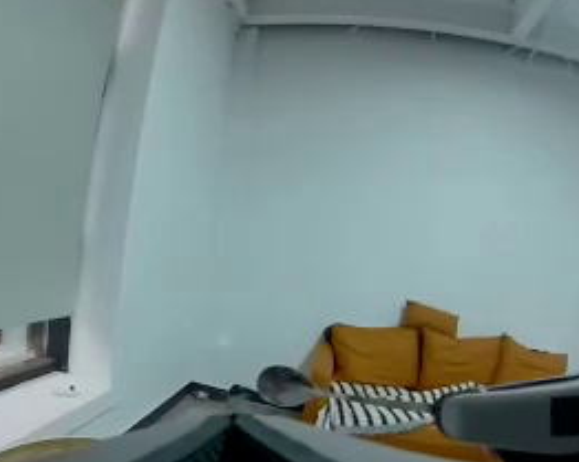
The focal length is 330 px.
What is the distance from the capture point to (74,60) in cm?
102.5

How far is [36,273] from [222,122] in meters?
1.510

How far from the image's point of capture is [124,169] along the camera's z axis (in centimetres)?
121.8

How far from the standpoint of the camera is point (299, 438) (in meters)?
0.087

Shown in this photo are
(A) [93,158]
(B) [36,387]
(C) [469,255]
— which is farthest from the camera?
(C) [469,255]

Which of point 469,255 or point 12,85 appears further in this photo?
point 469,255

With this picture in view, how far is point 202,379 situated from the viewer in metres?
2.070

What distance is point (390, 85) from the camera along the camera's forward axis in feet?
7.132

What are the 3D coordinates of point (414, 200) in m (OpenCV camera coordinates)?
(0.788, -0.199, 2.100)

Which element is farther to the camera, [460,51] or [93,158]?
[460,51]

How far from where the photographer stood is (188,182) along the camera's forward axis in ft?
5.608

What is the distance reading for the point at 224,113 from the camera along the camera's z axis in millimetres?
2127

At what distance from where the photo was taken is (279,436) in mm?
90

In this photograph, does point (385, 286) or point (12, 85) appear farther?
point (385, 286)

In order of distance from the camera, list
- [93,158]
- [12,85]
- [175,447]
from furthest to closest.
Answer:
1. [93,158]
2. [12,85]
3. [175,447]

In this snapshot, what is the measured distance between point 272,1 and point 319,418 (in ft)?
8.515

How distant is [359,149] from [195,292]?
1368mm

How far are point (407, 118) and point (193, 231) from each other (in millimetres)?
1544

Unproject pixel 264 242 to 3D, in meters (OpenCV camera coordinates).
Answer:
(-0.160, 0.070, 2.125)

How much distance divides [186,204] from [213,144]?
1.588 ft

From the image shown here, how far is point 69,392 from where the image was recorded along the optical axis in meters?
0.995

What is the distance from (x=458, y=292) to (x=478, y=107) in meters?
1.231

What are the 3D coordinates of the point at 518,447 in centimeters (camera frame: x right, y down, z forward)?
(11.8, 10.4, 13.5)
